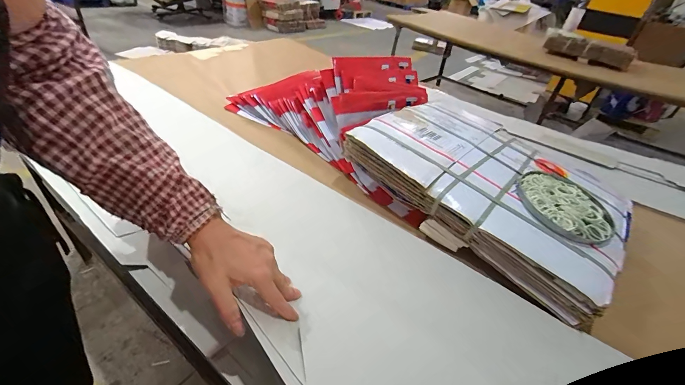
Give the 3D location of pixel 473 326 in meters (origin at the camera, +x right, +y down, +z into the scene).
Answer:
(0.184, 0.188, 0.444)

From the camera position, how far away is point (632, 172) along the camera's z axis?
3.218 ft

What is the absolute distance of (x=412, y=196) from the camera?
1.981 feet

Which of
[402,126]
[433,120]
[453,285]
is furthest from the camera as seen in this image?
[433,120]

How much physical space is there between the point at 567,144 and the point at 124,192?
123.0 centimetres

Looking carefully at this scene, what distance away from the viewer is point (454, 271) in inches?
21.04

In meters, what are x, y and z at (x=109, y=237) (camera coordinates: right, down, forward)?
(-0.349, 0.067, 0.473)

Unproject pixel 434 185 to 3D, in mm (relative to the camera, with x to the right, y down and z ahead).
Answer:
(173, -12, 593)

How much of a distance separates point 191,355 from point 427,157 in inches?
28.26

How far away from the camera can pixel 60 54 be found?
276 millimetres

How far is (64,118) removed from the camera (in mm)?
278

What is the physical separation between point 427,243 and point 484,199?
0.130 metres

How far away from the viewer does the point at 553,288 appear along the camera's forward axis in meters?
0.484

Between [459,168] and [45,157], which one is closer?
[45,157]

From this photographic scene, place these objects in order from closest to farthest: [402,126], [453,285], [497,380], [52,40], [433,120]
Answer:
[52,40] < [497,380] < [453,285] < [402,126] < [433,120]

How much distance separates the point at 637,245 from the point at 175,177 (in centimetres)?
114.5

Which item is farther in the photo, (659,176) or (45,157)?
(659,176)

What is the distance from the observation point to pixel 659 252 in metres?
0.835

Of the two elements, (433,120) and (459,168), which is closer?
(459,168)

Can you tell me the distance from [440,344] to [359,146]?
1.254 feet

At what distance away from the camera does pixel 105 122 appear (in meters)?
0.293

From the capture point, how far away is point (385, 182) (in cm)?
63.9

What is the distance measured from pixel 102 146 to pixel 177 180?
68mm
